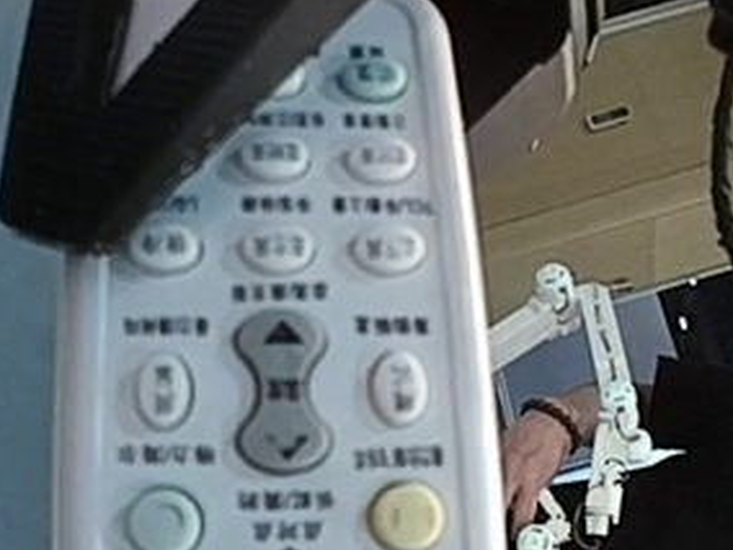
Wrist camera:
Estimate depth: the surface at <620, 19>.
~283.3 centimeters
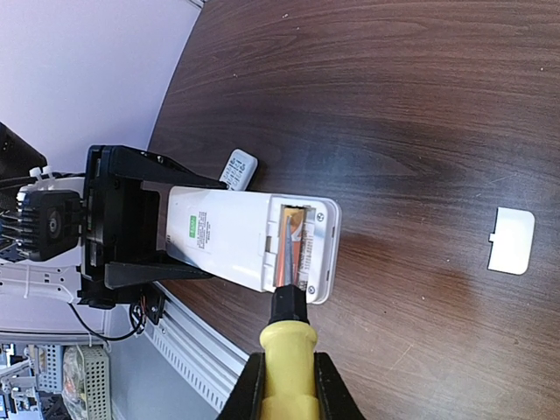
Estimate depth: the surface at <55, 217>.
~12.6 centimeters
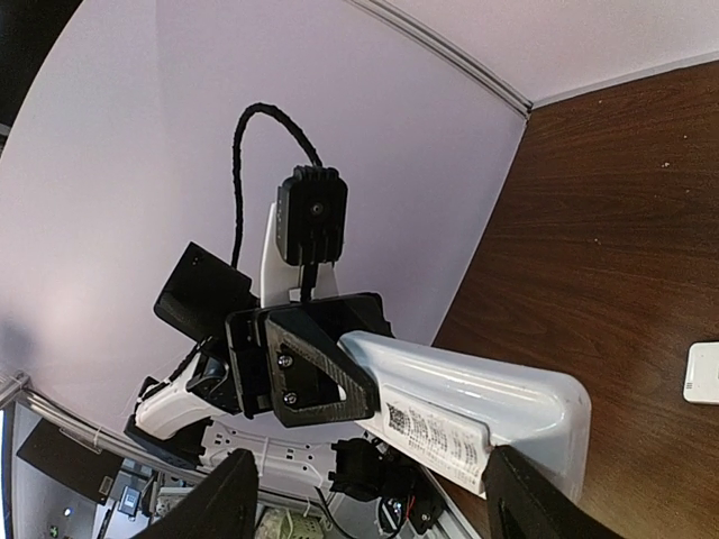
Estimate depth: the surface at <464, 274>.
~71.4 centimeters
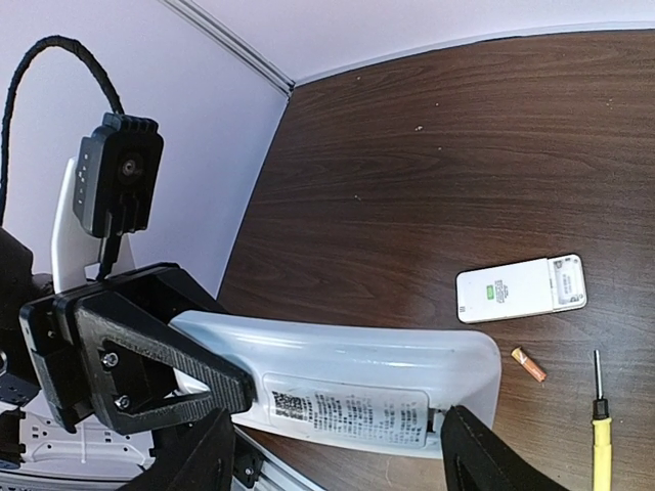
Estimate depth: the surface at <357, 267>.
~47.2 centimeters
